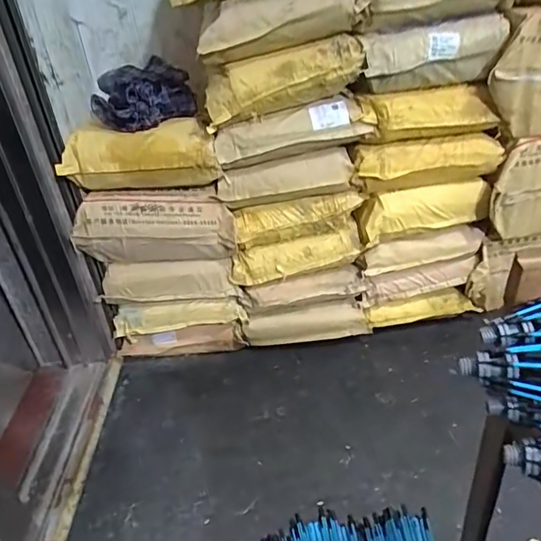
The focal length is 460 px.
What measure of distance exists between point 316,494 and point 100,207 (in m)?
0.94

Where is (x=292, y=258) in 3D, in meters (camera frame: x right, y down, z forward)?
(0.068, -0.035, 1.406)

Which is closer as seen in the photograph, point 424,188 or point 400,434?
point 400,434

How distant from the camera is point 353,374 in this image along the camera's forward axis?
4.576 ft

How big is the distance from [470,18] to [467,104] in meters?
0.21

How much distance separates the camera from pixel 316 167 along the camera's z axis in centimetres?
130.3

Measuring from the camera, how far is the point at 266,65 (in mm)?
1180

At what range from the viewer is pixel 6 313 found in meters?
1.87

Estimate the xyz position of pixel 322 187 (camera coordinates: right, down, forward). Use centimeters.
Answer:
(15.1, -24.1, 132.6)

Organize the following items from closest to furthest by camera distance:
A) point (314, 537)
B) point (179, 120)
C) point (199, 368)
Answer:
point (314, 537) → point (179, 120) → point (199, 368)

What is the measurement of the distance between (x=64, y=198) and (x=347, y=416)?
0.98m

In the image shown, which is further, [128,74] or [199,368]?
[199,368]

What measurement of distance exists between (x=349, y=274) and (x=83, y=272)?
0.81 m

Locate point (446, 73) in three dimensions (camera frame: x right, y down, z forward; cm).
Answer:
(45.5, -50.9, 118.0)

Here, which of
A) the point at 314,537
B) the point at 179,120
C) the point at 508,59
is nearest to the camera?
the point at 314,537

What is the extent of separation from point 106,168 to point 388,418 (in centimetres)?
101.7

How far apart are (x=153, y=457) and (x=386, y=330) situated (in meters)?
0.83

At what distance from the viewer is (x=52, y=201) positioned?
1.24 meters

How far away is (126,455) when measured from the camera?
1224 millimetres

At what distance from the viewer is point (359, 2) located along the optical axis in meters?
1.10

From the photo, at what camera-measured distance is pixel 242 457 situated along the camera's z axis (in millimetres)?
1201

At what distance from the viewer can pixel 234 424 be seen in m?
1.30
